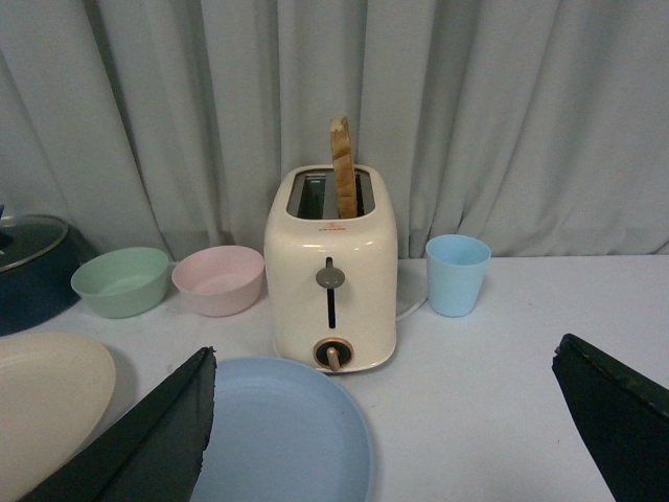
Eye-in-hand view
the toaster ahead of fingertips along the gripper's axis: 9.2 inches.
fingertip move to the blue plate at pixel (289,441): 1.9 inches to the left, then 10.2 inches down, then 6.3 inches forward.
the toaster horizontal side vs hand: Left.
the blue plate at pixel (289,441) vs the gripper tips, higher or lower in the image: Lower.
